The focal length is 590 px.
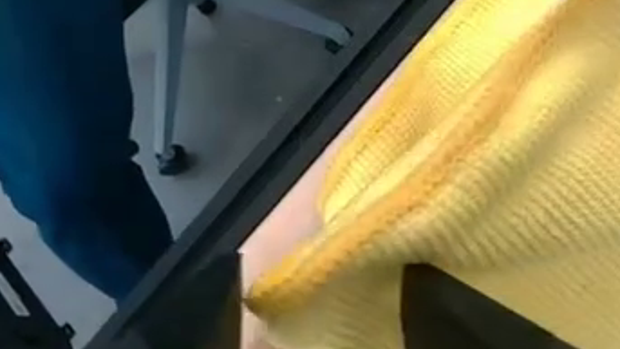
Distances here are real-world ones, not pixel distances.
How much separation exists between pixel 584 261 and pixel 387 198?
0.149ft

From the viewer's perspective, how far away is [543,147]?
11.2 centimetres

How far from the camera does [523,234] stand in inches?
4.41

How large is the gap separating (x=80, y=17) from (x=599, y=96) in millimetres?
584

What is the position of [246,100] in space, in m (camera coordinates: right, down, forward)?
(-0.130, -0.149, 1.172)

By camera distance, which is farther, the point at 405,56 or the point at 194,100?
the point at 194,100

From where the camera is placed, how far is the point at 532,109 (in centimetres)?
11.4

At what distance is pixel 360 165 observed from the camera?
163 mm

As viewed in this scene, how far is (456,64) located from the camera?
0.162 m

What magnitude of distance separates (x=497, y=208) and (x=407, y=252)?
19 millimetres

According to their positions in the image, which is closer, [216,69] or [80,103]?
[80,103]

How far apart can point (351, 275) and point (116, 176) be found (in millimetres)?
614

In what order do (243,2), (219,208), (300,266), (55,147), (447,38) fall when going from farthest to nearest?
(243,2) > (55,147) > (219,208) > (447,38) > (300,266)

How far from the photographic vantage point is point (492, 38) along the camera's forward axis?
16.0 centimetres

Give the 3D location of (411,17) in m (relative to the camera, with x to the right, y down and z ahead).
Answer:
(0.033, -0.053, 0.198)

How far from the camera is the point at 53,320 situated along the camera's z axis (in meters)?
0.416

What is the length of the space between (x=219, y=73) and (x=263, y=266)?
1048 mm

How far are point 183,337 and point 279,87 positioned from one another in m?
1.107

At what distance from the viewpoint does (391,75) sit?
0.197 metres

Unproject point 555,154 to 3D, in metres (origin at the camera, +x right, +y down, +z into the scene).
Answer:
(0.046, -0.004, 0.114)

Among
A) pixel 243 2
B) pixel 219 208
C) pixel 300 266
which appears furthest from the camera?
pixel 243 2

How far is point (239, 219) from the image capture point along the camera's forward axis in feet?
0.656

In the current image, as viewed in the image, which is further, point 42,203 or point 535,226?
point 42,203
